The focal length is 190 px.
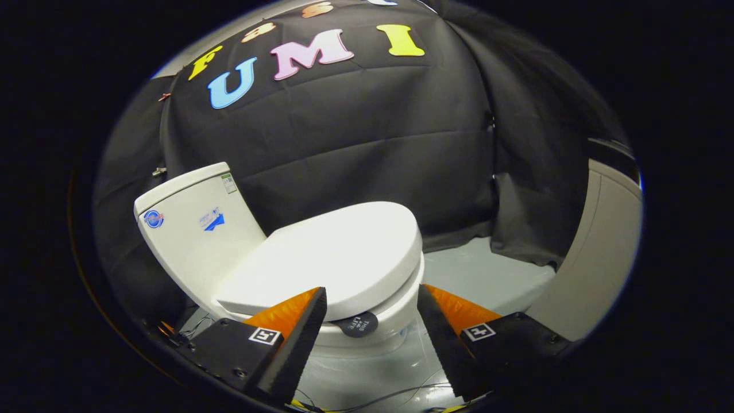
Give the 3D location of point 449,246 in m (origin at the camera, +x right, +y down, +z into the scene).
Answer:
(0.450, 0.243, 0.932)

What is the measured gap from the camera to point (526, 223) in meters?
0.678

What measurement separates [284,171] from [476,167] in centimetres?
86.7

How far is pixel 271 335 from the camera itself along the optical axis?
62mm

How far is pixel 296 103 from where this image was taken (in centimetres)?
63.6

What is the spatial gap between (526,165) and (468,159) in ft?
0.953

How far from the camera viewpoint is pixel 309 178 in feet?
2.501

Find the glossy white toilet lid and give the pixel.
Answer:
(338,253)

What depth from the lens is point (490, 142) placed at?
0.709 m

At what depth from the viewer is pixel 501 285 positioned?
0.636m

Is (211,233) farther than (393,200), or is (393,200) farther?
(393,200)

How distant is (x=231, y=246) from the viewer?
397 millimetres

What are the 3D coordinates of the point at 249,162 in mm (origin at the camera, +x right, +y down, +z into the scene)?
(-536, -237, 720)

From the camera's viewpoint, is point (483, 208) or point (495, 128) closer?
point (495, 128)

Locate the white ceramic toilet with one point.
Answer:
(201, 230)

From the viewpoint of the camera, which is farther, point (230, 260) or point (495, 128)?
point (495, 128)

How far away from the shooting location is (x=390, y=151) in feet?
2.403

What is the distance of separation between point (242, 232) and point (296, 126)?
517mm

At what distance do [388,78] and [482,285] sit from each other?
111.5cm
